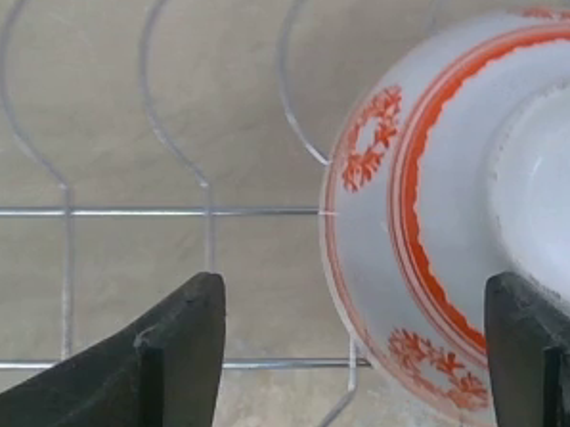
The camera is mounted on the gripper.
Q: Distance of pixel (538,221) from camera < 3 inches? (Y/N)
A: N.
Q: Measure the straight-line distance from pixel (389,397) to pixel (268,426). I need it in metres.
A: 0.040
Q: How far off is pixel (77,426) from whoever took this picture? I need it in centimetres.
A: 7.9
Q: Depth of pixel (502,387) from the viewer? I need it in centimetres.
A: 12.8
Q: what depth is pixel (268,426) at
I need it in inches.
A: 9.6
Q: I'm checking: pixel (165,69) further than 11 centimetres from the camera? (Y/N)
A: Y.
